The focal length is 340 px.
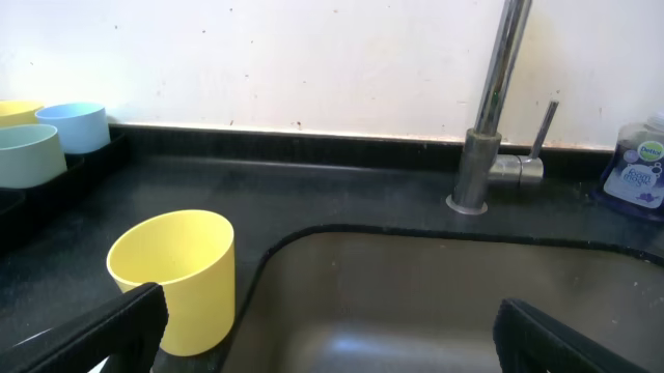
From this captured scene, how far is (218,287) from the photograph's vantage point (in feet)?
0.71

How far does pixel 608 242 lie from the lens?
350 millimetres

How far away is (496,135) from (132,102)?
50.3cm

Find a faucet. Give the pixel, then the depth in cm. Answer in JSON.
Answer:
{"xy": [488, 123], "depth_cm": 36.7}

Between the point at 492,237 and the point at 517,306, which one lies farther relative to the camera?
the point at 492,237

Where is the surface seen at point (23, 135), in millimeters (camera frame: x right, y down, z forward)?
(-363, -65, 399)

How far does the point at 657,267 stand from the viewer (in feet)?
1.08

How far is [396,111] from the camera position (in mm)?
474

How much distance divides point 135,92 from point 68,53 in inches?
3.93

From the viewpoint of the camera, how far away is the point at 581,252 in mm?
352

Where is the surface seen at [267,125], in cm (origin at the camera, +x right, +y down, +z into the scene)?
(-9.3, -9.5, 50.2)

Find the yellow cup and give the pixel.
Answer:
[177, 275]

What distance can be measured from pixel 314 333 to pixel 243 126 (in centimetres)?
32.9

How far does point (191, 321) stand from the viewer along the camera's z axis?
0.697 feet

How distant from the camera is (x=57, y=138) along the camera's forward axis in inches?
15.13

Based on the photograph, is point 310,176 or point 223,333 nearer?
point 223,333

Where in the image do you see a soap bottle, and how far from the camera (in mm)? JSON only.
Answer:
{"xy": [634, 165], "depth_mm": 389}

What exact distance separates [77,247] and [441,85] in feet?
1.52

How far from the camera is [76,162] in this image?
0.43 meters

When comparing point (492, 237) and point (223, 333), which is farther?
point (492, 237)
